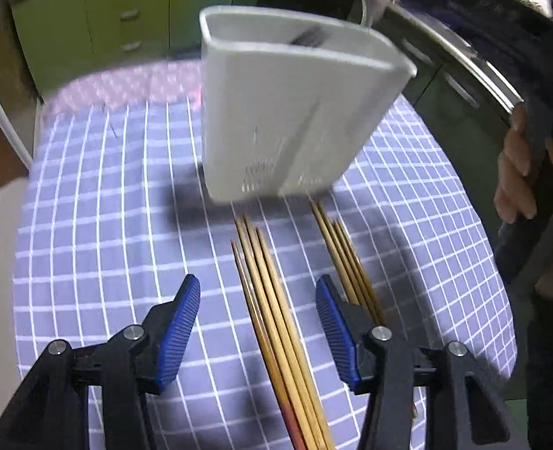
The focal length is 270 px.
depth from camera for point (170, 270)
about 21.0 cm
For this image, determine the depth of point (53, 105).
about 25.3 cm
So how far is point (81, 45) from point (117, 47)?
about 23.2 cm
Depth to point (318, 125), please.
about 17.8 cm
